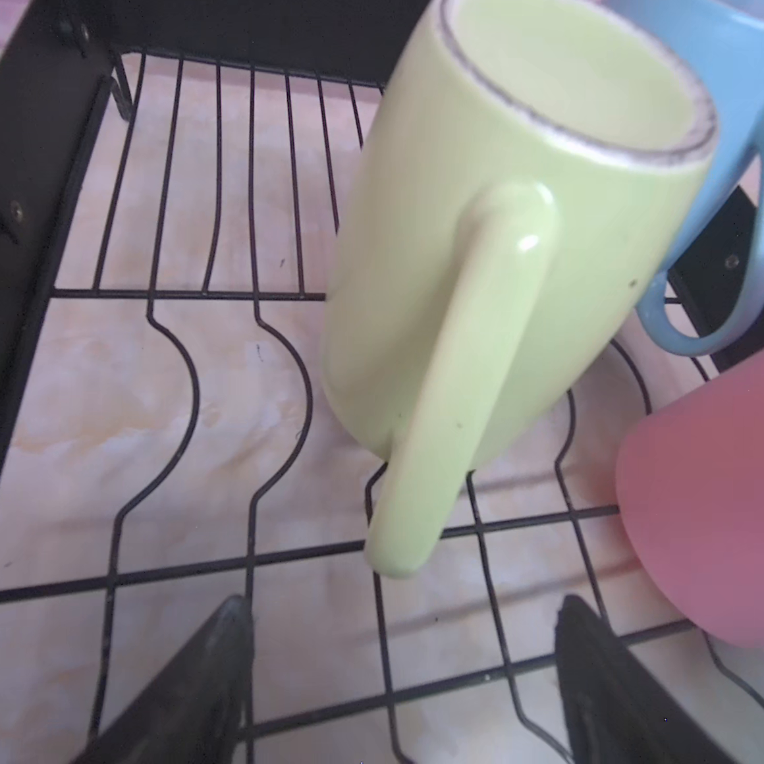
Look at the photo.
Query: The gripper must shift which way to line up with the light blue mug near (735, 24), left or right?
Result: right
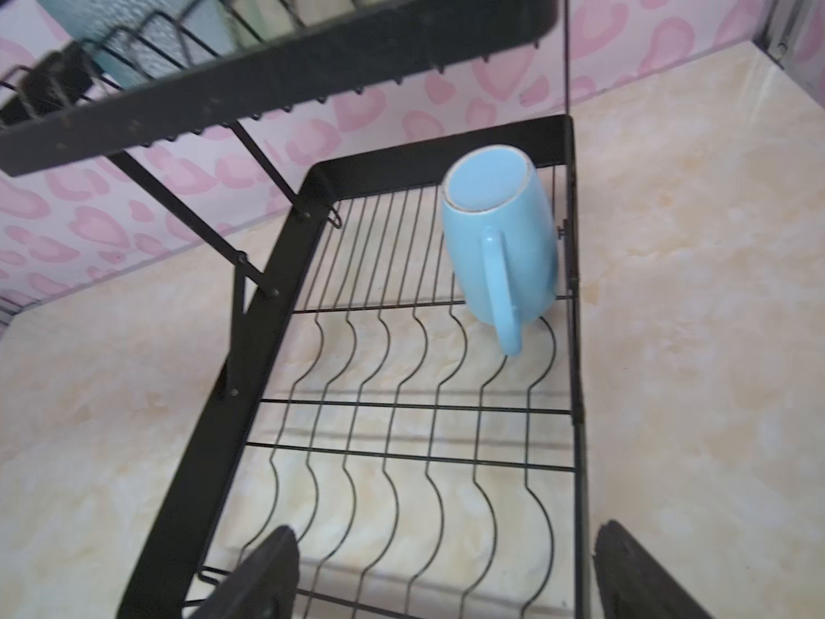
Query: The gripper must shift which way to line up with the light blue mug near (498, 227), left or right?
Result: right
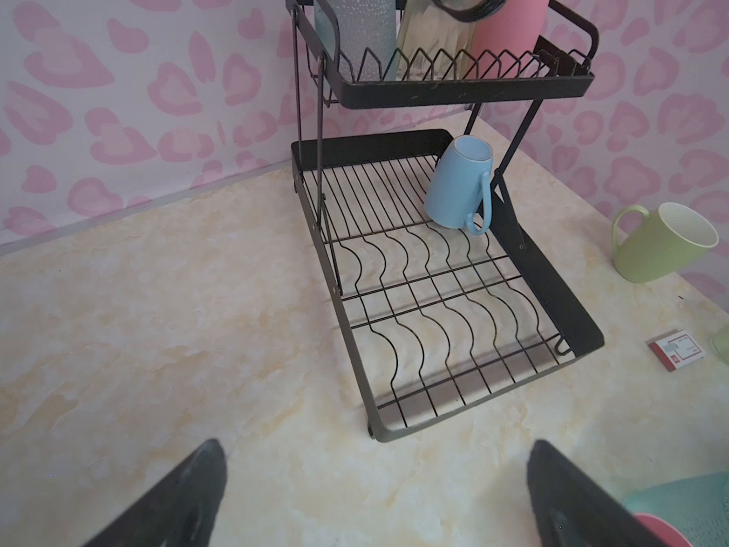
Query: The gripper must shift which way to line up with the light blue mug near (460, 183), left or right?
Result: right
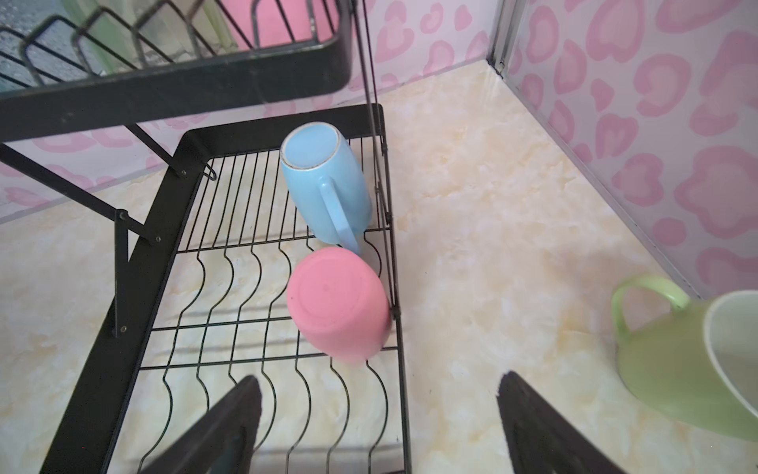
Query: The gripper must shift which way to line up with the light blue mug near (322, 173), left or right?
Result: left
